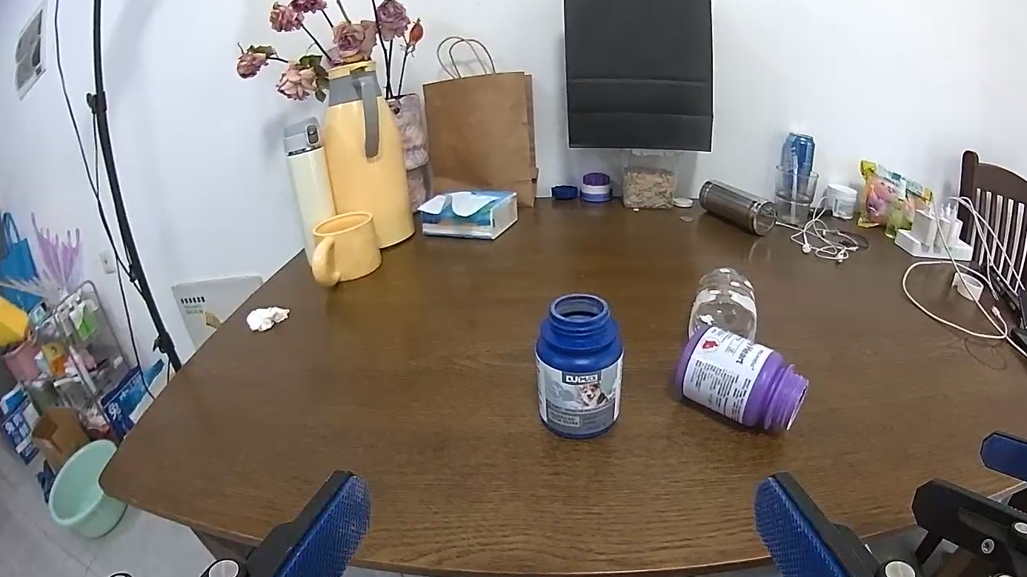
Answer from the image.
Input: Locate a blue bottle with one point. Answer 'not visible' if you can't see it.
Output: 579,367
Input: Where in the image can you see a yellow mug? Answer 'not visible' if you can't see it.
Output: 344,245
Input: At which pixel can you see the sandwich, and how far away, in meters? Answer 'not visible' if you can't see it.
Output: not visible
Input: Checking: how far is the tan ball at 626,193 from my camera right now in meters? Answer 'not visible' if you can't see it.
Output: not visible
